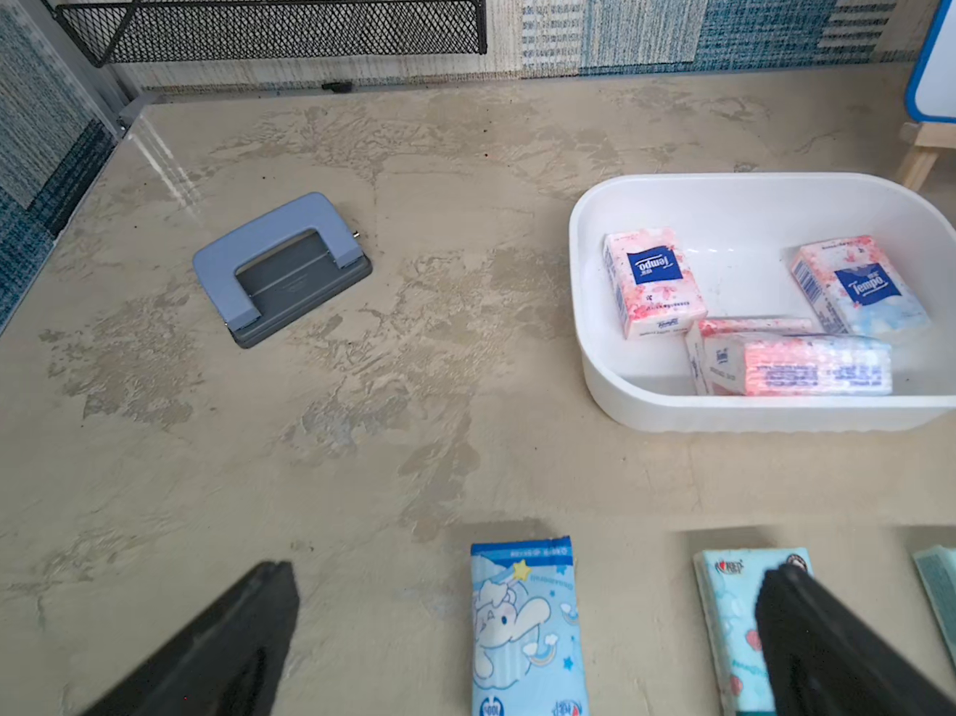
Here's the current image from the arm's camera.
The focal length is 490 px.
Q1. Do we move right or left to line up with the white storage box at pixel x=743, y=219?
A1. right

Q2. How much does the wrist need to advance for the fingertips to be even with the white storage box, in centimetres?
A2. 28.0 centimetres

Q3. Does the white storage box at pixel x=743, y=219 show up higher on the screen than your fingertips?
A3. yes

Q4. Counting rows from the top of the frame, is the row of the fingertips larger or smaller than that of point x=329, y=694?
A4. smaller

